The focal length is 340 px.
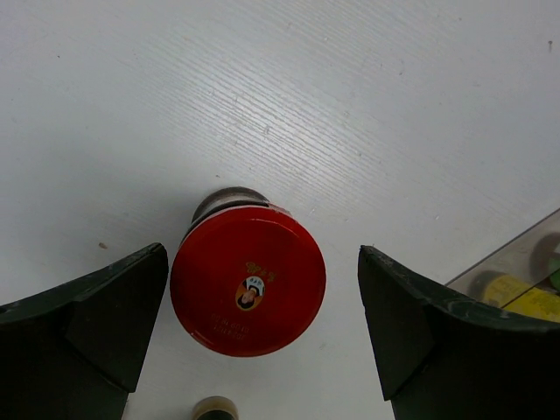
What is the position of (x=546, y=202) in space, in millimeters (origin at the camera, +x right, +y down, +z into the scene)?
(254, -10, 316)

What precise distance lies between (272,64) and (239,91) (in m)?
0.033

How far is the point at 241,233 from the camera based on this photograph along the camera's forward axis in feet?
0.454

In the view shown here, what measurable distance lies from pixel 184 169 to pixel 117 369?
17.7 centimetres

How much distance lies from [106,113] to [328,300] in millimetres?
228

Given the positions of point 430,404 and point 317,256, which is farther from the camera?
point 317,256

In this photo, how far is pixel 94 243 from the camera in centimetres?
25.8

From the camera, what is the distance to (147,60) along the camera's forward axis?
0.804 ft

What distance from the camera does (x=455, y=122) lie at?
0.950 feet

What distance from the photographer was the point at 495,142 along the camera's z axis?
11.75 inches

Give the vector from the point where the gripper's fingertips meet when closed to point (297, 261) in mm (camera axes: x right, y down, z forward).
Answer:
(16, 3, -5)

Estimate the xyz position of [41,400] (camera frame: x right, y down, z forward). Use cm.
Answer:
(-5.0, 4.0, 7.3)

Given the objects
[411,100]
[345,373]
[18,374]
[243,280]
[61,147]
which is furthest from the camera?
[345,373]

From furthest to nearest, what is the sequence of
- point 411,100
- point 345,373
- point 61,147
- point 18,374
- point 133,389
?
point 345,373
point 411,100
point 61,147
point 133,389
point 18,374

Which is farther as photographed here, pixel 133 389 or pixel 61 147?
pixel 61 147

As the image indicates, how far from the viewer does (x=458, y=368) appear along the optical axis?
0.067 m

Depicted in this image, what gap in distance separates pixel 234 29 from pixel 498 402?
0.264 metres

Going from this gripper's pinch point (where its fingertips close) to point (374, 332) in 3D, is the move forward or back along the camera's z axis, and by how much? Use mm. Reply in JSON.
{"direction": "back", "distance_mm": 25}

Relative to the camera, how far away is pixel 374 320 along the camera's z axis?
12.3cm

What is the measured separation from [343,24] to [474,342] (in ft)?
0.865

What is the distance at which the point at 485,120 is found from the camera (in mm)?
294

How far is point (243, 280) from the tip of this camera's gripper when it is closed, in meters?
0.015

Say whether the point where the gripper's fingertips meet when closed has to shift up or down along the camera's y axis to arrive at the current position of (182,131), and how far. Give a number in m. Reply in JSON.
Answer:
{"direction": "up", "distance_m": 0.078}

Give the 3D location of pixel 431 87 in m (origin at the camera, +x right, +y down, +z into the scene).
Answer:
(0.131, -0.104, 0.282)

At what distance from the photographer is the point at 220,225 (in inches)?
5.38

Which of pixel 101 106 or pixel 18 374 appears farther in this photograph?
pixel 101 106
